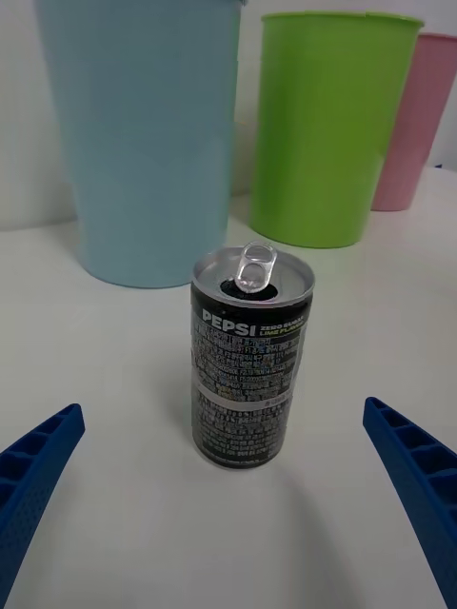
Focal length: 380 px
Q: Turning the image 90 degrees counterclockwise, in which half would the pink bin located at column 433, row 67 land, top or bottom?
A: top
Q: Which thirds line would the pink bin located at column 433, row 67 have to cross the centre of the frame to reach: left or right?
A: left
